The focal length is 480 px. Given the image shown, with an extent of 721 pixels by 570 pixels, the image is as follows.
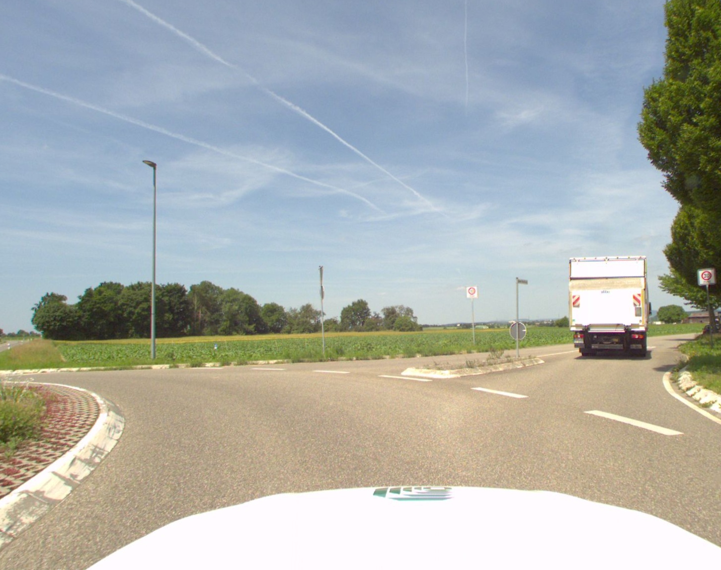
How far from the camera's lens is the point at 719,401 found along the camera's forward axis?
23.2 feet

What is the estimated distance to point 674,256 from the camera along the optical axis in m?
23.7

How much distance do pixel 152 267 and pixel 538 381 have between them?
632 inches

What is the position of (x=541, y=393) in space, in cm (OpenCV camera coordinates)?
(352, 207, 891)

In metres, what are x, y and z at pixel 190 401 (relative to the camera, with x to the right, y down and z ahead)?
(-3.02, 2.10, 8.98)

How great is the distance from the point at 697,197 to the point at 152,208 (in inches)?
748

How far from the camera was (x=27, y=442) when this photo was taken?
5.48 meters

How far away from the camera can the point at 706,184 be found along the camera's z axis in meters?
8.62

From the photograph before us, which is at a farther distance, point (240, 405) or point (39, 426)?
point (240, 405)

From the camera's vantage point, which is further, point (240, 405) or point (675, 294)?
point (675, 294)

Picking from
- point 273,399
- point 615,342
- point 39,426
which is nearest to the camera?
point 39,426

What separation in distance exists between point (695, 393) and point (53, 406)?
34.4 feet

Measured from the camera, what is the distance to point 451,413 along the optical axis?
710 centimetres

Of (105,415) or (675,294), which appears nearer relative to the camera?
(105,415)

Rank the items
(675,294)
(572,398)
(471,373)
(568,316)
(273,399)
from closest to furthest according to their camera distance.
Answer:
1. (572,398)
2. (273,399)
3. (471,373)
4. (568,316)
5. (675,294)

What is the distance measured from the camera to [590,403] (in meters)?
7.60

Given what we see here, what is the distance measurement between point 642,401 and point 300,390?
6516 millimetres

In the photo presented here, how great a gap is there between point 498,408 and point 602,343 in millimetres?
11109

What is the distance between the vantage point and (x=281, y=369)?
16326 millimetres

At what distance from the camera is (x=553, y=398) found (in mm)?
8230

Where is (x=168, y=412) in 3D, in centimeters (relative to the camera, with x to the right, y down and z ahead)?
(-299, 200, 789)

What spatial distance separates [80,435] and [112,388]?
601 cm

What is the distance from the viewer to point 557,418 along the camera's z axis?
21.7 feet
